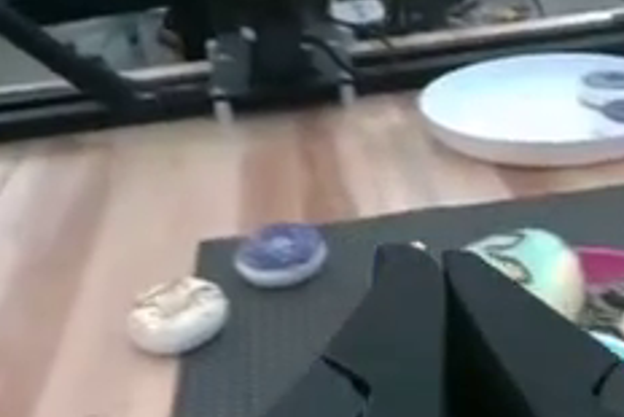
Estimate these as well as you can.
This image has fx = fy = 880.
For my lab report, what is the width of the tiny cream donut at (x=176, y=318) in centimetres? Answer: 4.7 centimetres
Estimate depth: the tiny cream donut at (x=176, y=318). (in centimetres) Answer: 42.4 centimetres
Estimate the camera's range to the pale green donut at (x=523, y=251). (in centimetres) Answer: 36.8 centimetres
